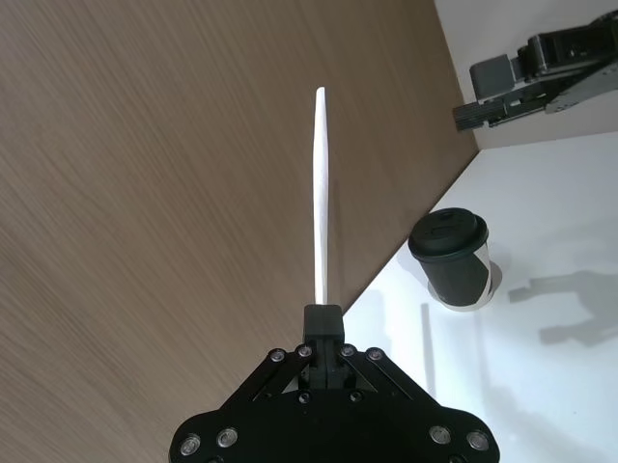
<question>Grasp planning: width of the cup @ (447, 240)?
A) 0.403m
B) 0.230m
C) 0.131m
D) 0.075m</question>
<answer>D</answer>
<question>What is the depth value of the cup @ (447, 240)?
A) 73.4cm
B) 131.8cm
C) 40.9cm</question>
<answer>C</answer>
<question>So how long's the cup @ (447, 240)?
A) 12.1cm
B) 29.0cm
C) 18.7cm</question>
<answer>A</answer>
